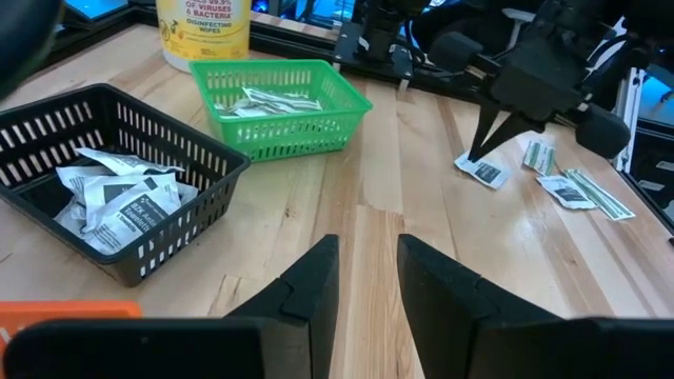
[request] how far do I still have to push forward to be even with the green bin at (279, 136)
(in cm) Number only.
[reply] 21.7
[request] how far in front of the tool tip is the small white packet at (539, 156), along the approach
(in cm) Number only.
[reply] 35.4
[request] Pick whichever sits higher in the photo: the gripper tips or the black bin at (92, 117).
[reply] the black bin at (92, 117)
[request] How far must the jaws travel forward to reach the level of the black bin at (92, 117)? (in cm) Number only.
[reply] 18.7
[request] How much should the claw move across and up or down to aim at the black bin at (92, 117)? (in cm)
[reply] left 21.5, up 1.9
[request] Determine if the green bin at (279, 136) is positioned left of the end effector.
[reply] yes
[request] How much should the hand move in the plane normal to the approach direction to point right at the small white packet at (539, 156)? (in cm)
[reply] right 26.0, down 5.5
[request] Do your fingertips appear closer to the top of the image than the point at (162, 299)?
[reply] yes
